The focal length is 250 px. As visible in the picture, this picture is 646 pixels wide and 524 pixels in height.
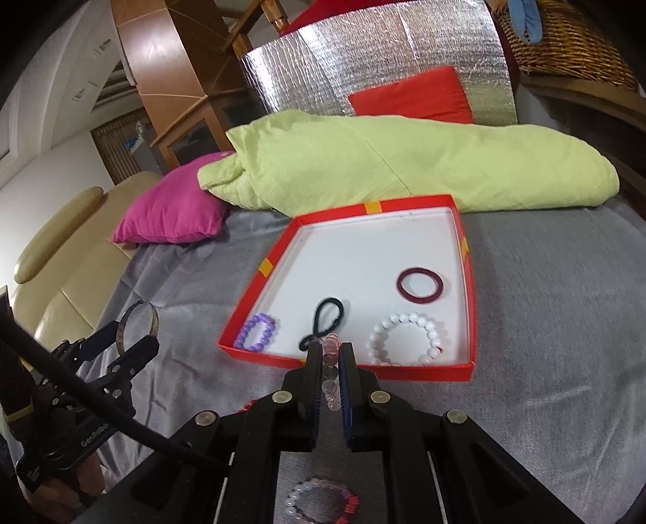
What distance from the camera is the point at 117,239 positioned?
0.54 meters

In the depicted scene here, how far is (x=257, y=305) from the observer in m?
0.33

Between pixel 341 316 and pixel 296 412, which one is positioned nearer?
pixel 296 412

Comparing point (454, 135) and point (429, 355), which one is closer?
point (429, 355)

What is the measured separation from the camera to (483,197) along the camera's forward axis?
0.978 feet

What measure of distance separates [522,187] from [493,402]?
1.000ft

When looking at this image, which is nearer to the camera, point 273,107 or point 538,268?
point 538,268

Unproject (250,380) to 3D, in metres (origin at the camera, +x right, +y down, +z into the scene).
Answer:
(-0.082, 0.103, 0.243)

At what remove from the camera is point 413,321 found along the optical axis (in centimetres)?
21.8

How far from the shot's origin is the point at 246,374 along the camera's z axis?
250 mm

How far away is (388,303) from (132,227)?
0.70 meters

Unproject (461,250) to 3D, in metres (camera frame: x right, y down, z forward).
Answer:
(0.152, -0.038, 0.250)

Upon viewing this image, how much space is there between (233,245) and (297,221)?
0.21m

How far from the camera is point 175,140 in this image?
2.674 ft

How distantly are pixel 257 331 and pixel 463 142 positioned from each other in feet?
1.35

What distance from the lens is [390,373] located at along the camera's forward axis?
0.18 metres

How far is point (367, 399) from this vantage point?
8.1cm
